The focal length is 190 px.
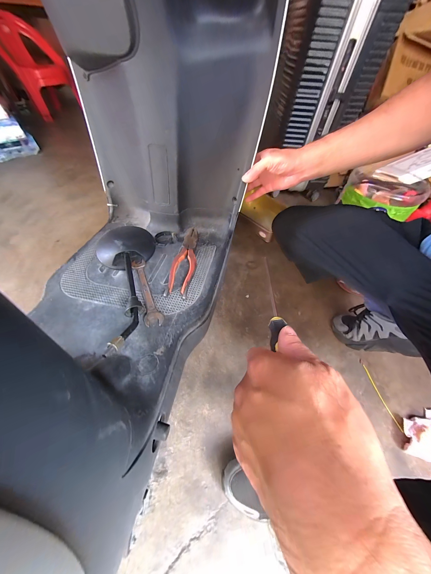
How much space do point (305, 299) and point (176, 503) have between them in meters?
0.646

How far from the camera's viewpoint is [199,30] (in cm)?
28.2

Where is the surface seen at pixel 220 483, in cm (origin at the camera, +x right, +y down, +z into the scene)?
(1.0, 41.4, 41.1)

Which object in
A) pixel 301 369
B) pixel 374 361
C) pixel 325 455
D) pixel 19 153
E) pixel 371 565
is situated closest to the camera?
pixel 371 565

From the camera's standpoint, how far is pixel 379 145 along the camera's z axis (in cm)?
31.9

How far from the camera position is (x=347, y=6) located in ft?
2.059

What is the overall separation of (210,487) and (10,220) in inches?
51.31

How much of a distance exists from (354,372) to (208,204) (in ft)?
2.006

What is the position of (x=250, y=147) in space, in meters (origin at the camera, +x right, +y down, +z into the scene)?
(0.072, -0.292, 0.407)

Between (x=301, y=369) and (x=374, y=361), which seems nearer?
(x=301, y=369)

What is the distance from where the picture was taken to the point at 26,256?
30.65 inches

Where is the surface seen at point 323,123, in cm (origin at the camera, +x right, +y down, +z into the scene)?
(46.5, -70.6, 84.1)

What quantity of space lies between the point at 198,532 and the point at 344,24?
1455 millimetres

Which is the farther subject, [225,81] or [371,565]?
[225,81]

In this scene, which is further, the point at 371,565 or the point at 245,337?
the point at 245,337

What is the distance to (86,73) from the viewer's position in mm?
358

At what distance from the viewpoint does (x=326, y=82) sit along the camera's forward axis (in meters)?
0.756

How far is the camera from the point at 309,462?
3.52 inches

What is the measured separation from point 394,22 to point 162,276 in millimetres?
1157

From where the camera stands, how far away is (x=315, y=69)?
29.01 inches

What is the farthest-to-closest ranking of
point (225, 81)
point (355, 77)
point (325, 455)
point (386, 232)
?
point (355, 77) > point (386, 232) > point (225, 81) > point (325, 455)

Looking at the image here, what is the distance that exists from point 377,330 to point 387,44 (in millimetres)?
1011

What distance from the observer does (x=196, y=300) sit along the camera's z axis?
332 millimetres
